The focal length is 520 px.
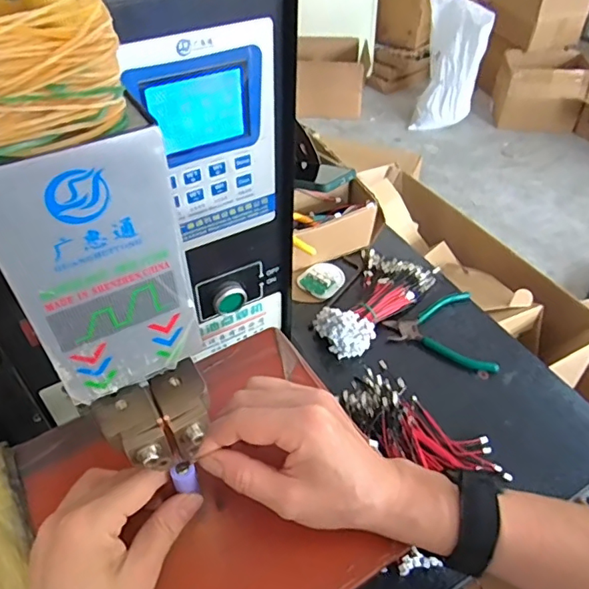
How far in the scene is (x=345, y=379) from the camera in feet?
1.866

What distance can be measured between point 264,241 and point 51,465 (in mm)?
230

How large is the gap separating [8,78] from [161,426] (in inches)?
6.73

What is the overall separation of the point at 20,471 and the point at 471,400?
41.6 cm

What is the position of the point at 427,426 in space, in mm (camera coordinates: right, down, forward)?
(131, 130, 511)

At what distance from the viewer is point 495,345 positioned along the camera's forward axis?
601 millimetres

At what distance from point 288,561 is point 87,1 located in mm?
298

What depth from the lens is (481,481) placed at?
312 mm

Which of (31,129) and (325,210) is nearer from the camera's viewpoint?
(31,129)

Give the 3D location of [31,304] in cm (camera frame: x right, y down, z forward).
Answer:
(-10.2, 0.4, 20.4)

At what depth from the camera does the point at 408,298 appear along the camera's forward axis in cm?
63.0

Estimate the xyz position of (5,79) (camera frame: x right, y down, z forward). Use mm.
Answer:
(-85, -63, 156)

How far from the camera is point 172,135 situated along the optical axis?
32.8cm

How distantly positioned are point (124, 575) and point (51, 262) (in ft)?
0.573

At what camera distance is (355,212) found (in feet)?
2.121

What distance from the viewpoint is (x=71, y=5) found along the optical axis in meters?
0.157

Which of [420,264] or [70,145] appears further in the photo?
[420,264]

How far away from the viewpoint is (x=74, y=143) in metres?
0.178

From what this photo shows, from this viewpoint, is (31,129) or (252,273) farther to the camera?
(252,273)

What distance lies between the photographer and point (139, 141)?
0.614ft

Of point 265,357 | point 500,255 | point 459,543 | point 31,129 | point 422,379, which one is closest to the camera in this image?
point 31,129

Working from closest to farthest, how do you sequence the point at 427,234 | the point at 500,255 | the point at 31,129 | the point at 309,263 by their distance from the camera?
the point at 31,129 → the point at 309,263 → the point at 500,255 → the point at 427,234

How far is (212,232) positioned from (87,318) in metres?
0.182
